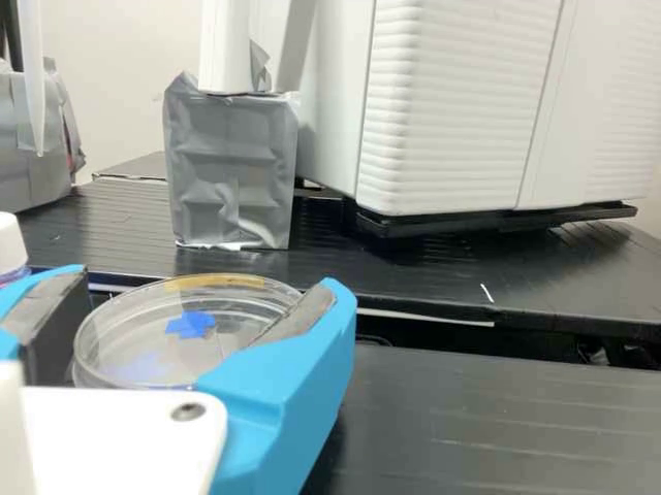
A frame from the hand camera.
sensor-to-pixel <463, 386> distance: 181 mm
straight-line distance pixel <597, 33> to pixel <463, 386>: 300 mm
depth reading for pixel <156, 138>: 1016 mm
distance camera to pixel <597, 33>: 335 mm
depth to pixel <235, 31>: 307 mm
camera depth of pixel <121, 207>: 447 mm
